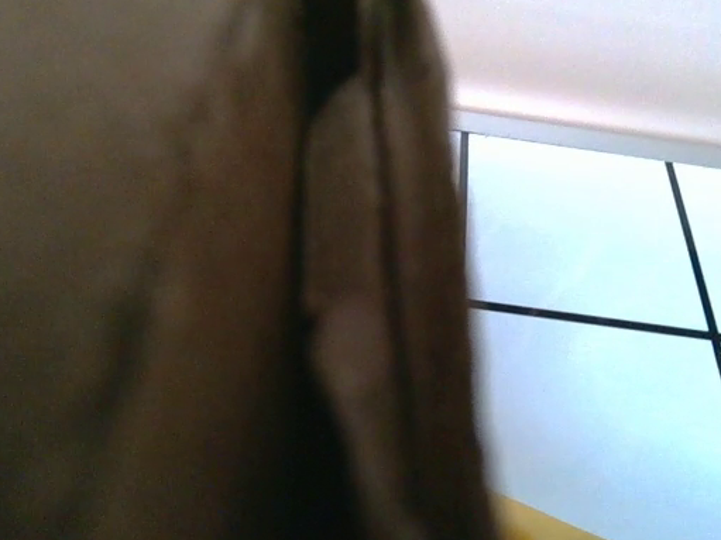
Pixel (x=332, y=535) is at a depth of 2.7in.
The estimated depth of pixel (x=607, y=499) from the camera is 6.6in.
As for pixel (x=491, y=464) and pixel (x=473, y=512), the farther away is pixel (x=491, y=464).
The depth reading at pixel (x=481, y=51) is 10.7in.
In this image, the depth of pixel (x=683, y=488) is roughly 6.7in.
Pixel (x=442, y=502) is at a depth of 2.9in.
